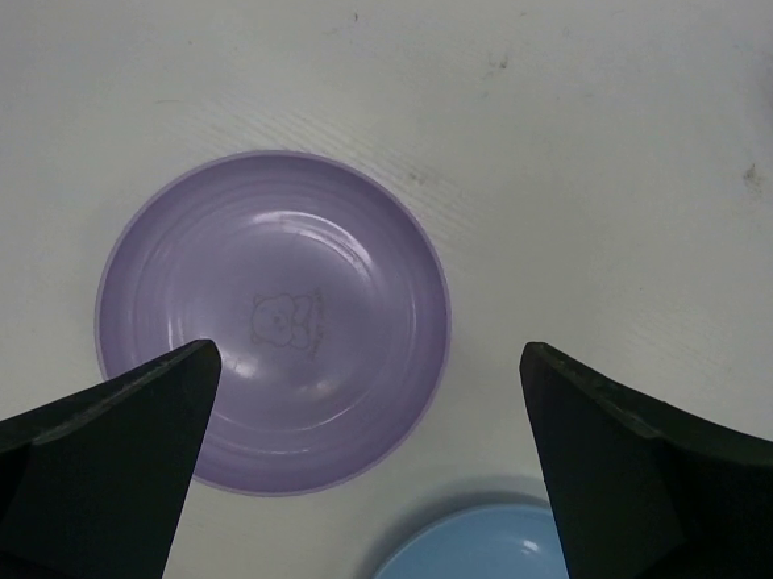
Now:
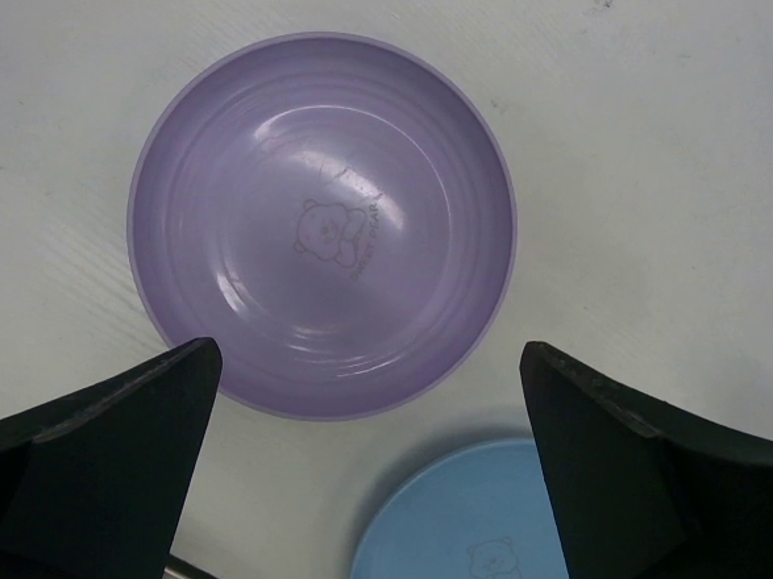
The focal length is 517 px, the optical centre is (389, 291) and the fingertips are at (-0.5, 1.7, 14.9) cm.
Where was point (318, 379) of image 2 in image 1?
[285, 455]
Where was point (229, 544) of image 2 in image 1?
out of view
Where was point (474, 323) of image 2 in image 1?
[425, 385]
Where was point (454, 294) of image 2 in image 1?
[404, 360]
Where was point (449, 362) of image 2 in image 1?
[406, 425]
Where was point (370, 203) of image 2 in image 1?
[314, 288]
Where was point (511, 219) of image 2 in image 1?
[443, 291]
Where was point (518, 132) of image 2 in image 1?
[440, 197]
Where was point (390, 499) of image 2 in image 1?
[386, 563]
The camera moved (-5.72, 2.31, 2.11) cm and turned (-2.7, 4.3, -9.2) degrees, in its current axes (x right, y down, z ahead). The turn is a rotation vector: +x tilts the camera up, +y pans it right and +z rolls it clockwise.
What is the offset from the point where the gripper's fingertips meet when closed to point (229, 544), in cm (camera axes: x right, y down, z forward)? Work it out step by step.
In image 1: out of view, so can't triangulate
Estimated depth ≈ 29.8 cm
Right of the camera ≈ -9.3 cm
Down from the camera ≈ 14.8 cm
From the fingertips = (right, down, depth) - fingertips = (-9.3, 14.8, 29.8) - (-0.5, 1.7, 14.9) = (-8.8, 13.1, 14.9) cm
Between the fingers? no
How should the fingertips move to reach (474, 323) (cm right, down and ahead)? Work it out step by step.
In image 1: (425, 385)
Lens distortion: small
Without the rotation = (425, 385) rotated by (2.7, -4.3, 9.2) degrees = (373, 361)
Parallax in x = 373 - 474 = -101 px
Pixels from centre = 373 - 389 = -16 px
Depth = (focal length · move right - pixels from centre · move ahead) / parallax = (517 · (-5.72) - (-16) · 2.11) / (-101) = (-2957.24 - (-33.76)) / (-101) = -2923.48 / (-101) = 28.9 cm
Right of the camera = (x - centre x) · depth / focal length = (474 - 389) · 28.9 / 517 = 4.8 cm
Down from the camera = (y - centre y) · depth / focal length = (323 - 291) · 28.9 / 517 = 1.8 cm
From the fingertips = (right, down, depth) - fingertips = (4.8, 1.8, 28.9) - (-0.5, 1.7, 14.9) = (5.3, 0.1, 14.0) cm
Between the fingers? no
